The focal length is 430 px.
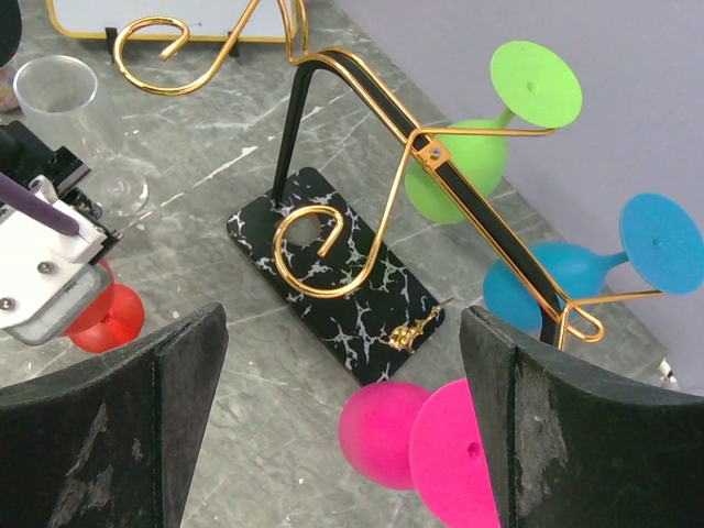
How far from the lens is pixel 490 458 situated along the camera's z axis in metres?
0.118

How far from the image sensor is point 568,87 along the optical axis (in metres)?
0.318

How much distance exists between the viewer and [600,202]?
1.862ft

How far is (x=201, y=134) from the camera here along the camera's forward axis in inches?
21.78

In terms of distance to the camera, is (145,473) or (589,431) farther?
(145,473)

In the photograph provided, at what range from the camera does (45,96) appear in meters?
0.350

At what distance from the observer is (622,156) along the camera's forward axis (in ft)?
1.669

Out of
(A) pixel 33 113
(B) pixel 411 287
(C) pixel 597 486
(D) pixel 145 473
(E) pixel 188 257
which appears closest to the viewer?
(C) pixel 597 486

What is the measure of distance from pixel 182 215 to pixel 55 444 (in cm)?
48.3

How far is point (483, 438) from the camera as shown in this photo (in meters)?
0.123

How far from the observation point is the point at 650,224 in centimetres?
29.9

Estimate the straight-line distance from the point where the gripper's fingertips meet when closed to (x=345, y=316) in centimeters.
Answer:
35.6

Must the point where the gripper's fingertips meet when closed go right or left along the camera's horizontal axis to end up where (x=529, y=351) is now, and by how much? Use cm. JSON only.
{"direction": "right", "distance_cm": 4.2}

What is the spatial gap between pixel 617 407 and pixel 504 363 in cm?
4.4

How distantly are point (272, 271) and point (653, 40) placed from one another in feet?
1.502

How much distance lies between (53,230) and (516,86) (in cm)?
29.4

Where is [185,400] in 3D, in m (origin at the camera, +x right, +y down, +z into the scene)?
(-0.046, 0.037, 0.114)

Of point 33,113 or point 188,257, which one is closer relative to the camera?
point 33,113

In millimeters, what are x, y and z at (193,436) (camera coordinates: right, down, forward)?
(-47, 49, 120)

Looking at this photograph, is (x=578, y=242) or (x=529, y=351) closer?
(x=529, y=351)

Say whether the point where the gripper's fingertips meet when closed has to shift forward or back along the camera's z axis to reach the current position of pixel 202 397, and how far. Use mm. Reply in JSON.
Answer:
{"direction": "back", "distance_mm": 22}

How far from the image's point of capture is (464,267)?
1.926ft

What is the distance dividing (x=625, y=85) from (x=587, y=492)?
515 mm

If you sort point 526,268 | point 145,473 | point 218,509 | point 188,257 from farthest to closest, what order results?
point 188,257 → point 218,509 → point 526,268 → point 145,473

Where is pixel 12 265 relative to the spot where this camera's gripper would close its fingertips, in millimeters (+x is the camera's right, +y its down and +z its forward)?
(-139, -15, 25)

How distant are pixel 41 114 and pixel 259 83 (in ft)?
1.055

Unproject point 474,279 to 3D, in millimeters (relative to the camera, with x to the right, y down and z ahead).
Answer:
(154, 26, 585)
